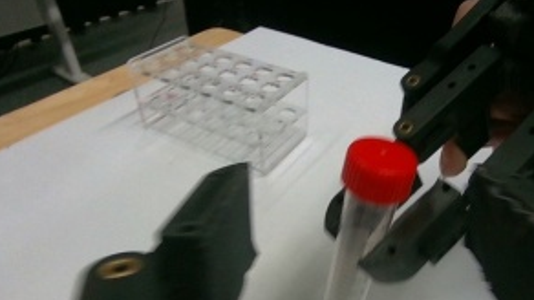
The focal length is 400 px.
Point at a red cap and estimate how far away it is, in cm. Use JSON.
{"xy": [381, 161], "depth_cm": 11.1}
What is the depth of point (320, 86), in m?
0.506
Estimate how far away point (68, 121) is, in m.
0.423
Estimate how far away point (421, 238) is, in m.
0.126
